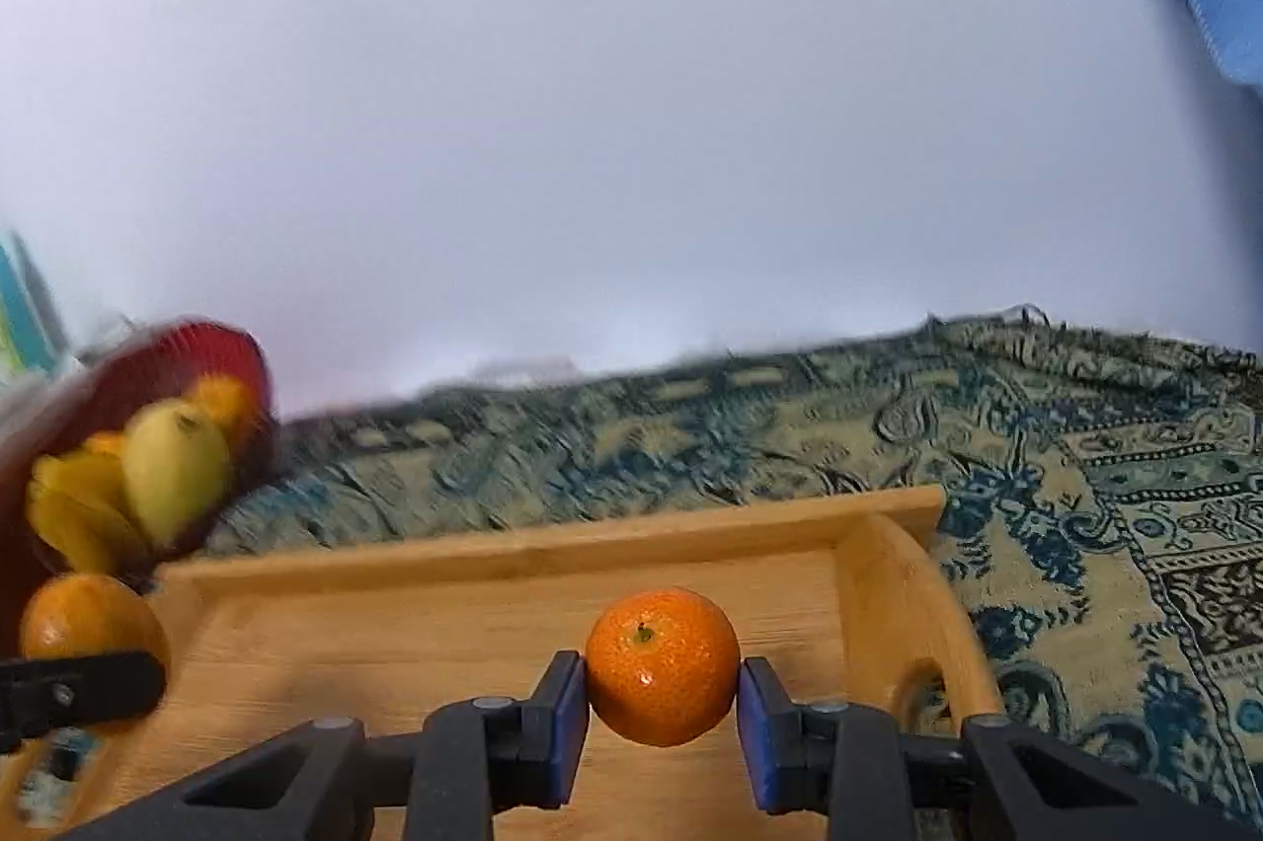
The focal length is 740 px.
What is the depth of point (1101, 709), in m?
0.192
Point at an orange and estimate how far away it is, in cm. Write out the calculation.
Pixel: (663, 649)
Endpoints: (656, 591), (669, 745)
Size in the image = √((669 - 656)² + (745 - 591)²) = 155 px
Physical size ≈ 3.1 cm
Depth = focal length × physical size / size in the image = 740 × 3.1 / 155 = 14.8 cm
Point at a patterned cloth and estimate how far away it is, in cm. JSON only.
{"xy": [1184, 578], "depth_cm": 22.6}
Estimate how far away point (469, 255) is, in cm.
53.2
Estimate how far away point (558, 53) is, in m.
0.438
